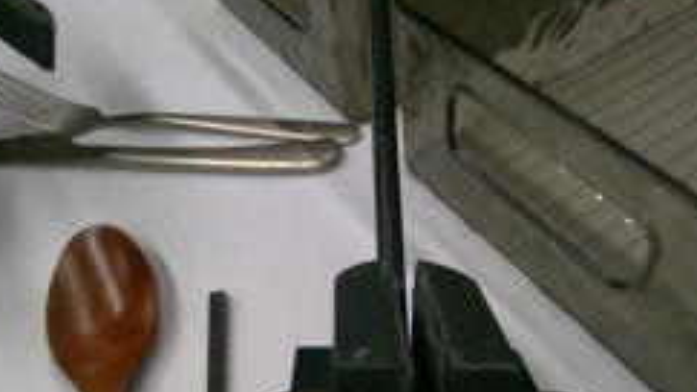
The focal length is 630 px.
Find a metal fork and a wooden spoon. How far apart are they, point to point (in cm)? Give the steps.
Metal fork: pixel (59, 116), depth ≈ 31.3 cm
Wooden spoon: pixel (102, 286), depth ≈ 21.8 cm
Offset across the image ≈ 10.0 cm
Depth offset = 31.3 − 21.8 = 9.5 cm
Straight-line distance = √(offset across the image² + depth offset²) = √(10.0² + 9.5²) = 13.8 cm
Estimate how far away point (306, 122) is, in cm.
28.8
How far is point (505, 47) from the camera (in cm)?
25.7
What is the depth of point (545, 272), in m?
0.213
